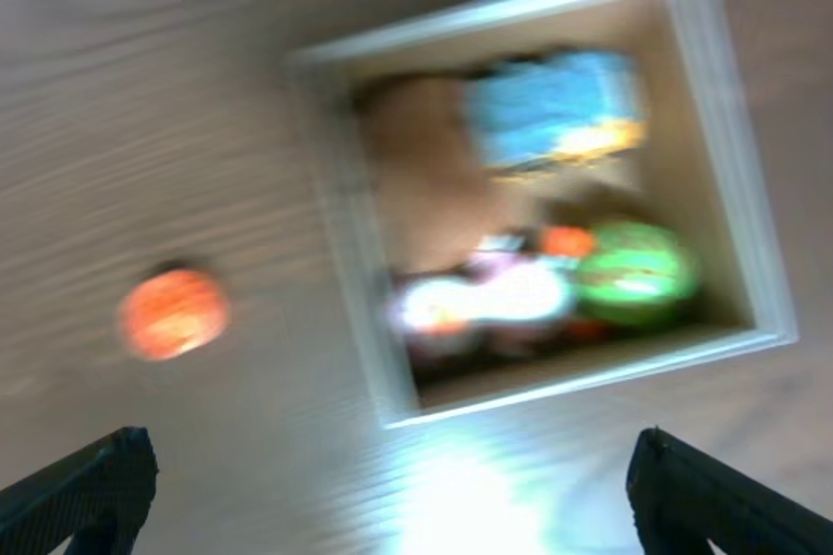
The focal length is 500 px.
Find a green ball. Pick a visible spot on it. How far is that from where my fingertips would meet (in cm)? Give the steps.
Where the fingertips would meet: pixel (377, 454), depth ≈ 9.5 cm
Green ball: pixel (637, 275), depth ≈ 27.2 cm
Ahead = object depth - fingertip depth = 27.2 - 9.5 = 17.7 cm
Right of the fingertips ≈ 14.0 cm
Down from the fingertips ≈ -3.5 cm
Straight-line distance = √(ahead² + right² + down²) = √(17.7² + 14.0² + (-3.5)²) = 22.8 cm
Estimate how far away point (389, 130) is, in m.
0.259
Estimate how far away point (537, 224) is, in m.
0.337
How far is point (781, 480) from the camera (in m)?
0.334
